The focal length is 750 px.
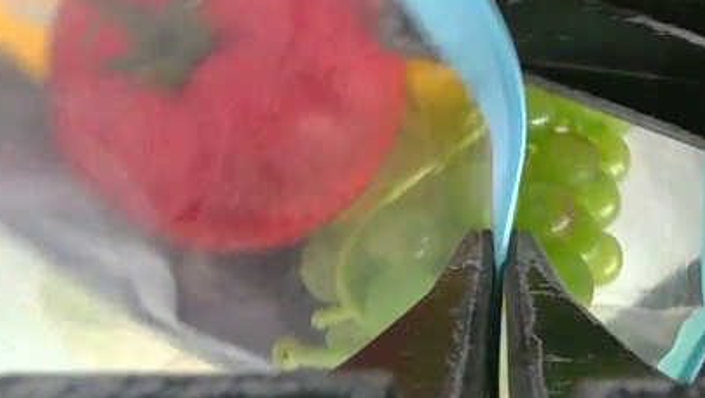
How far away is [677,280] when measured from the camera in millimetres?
509

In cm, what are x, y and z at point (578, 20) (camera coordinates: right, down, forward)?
(4.4, -3.5, 14.0)

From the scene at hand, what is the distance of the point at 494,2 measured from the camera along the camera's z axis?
142 mm

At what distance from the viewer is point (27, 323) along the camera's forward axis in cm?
37.0

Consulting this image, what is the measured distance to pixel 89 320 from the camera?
1.220 feet

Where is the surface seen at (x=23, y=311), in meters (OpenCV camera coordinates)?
(-0.141, 0.049, 0.370)

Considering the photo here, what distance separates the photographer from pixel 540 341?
0.294ft

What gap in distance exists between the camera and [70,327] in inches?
14.66

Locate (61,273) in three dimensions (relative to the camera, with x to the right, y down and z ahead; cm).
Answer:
(-12.6, 3.2, 37.1)

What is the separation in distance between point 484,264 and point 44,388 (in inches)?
3.58

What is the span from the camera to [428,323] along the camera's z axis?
9.8cm

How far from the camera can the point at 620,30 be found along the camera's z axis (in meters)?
0.139

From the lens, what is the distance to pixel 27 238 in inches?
14.54
